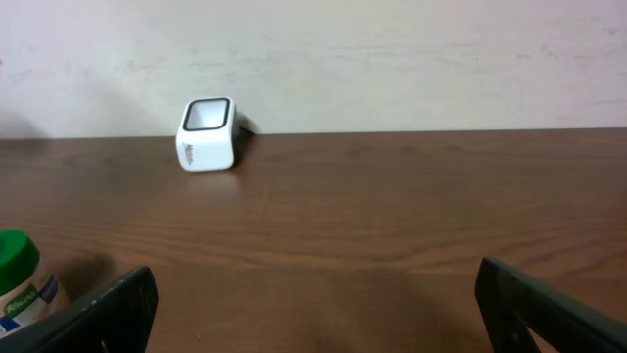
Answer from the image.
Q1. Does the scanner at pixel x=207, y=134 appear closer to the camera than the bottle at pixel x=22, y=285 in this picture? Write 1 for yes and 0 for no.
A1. 0

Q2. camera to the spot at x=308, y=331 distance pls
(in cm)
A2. Its depth is about 26.0cm.

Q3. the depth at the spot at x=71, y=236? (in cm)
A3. 39.1cm or so.

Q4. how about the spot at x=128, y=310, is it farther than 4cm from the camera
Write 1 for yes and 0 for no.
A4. 1

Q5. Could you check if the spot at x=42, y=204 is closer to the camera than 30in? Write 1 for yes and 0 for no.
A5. 1

